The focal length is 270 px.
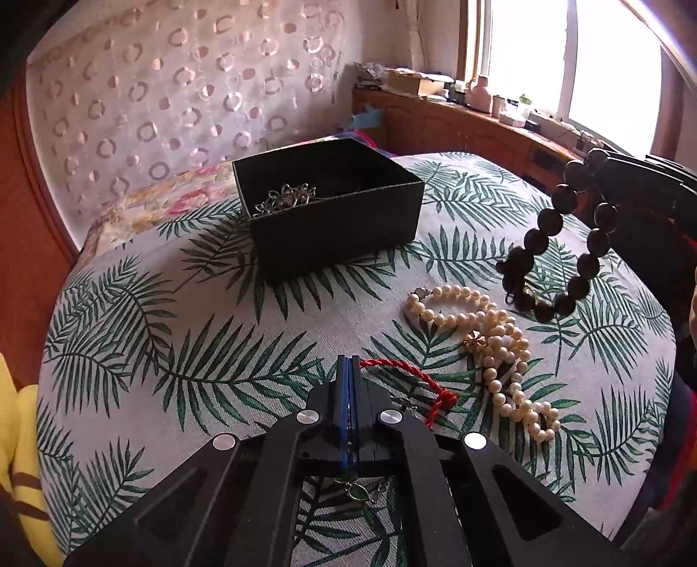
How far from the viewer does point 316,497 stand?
10.0cm

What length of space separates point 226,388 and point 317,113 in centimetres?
215.9

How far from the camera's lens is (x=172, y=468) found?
101mm

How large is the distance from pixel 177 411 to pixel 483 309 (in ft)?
0.68

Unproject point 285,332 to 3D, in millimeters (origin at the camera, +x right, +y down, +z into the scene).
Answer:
(-39, 22, 163)

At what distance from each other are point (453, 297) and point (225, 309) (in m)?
0.16

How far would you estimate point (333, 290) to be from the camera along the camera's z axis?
185 millimetres

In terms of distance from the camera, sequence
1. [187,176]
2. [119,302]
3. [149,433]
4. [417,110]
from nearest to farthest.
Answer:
1. [149,433]
2. [119,302]
3. [187,176]
4. [417,110]

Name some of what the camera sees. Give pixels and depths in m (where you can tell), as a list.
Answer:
- leaf-print cloth (174,340): 0.156 m
- pearl necklace (492,340)
- red cord bracelet (448,398)
- wooden ledge (458,122): 1.162 m
- black open box (331,214): 0.165 m

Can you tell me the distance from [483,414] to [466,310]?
73mm

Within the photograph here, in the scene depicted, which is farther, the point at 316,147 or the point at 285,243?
the point at 316,147

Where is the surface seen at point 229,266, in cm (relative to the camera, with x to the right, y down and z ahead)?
(-9.7, -2.5, 20.2)

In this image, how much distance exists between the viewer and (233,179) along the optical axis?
99.1cm

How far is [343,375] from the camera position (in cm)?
10.3

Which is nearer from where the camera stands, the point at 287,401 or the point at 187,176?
the point at 287,401

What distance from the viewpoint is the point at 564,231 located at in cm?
25.1

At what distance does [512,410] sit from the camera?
120 mm

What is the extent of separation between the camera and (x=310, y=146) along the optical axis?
0.24 m
